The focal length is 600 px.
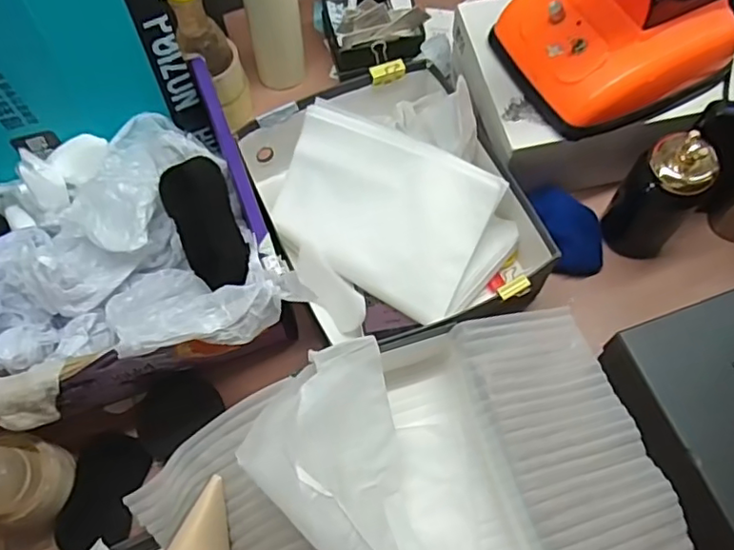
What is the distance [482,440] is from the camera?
0.559 metres

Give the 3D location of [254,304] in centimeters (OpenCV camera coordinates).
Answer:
(-9.7, 2.8, 51.7)

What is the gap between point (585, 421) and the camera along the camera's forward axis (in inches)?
21.80

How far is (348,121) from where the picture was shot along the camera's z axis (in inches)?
26.96

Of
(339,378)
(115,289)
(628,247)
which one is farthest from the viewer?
(628,247)

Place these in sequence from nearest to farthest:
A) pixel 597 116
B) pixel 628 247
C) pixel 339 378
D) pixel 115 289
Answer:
pixel 339 378 → pixel 115 289 → pixel 597 116 → pixel 628 247

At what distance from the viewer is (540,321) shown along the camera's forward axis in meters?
0.604

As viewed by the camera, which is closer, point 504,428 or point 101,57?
point 504,428

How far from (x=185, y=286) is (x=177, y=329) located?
0.294 ft

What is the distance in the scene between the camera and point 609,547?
1.651ft

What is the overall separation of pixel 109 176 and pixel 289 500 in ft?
1.174

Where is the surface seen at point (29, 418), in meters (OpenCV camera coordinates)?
(-0.312, 0.133, 0.533)

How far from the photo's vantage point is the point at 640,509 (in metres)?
0.517

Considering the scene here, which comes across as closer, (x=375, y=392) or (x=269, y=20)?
(x=375, y=392)

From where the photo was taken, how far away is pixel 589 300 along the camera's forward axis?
0.711 m

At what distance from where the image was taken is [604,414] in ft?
1.837

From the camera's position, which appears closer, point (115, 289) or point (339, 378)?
point (339, 378)

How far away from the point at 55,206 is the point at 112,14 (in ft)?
0.662

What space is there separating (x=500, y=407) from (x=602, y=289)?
0.247 m

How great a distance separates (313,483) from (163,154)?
0.353 metres

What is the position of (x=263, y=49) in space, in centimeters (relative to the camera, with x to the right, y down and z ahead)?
(-13.4, -28.4, 80.5)

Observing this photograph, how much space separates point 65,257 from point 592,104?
1.807 feet

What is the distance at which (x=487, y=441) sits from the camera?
556 mm
